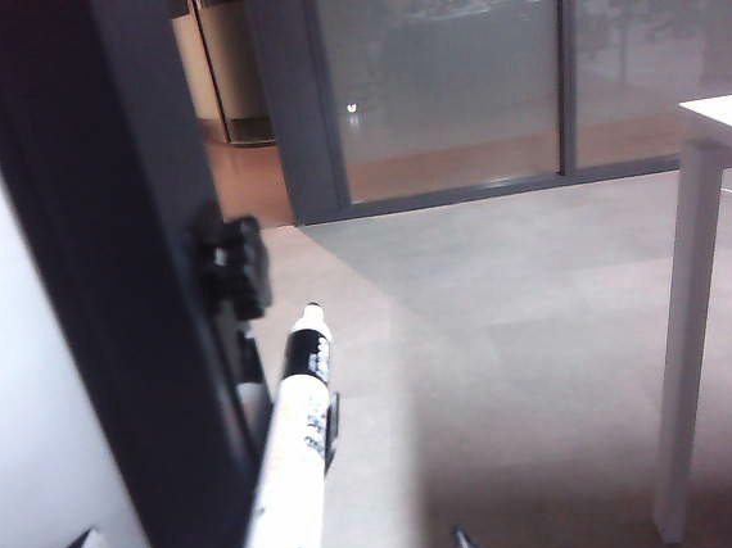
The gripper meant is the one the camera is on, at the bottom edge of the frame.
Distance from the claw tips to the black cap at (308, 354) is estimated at 7.6 cm.
